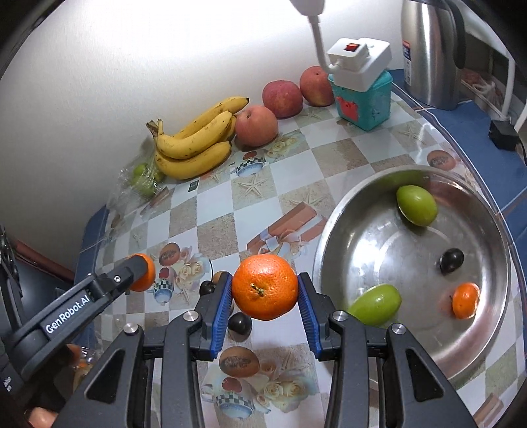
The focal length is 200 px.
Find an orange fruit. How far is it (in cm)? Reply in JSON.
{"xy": [264, 281], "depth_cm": 10.4}
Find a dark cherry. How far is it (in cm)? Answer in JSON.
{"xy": [207, 287], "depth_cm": 23.1}
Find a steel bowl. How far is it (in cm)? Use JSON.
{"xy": [368, 246], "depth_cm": 19.5}
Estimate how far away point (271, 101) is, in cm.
30.8
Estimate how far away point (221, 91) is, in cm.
34.8
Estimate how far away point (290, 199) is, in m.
0.258
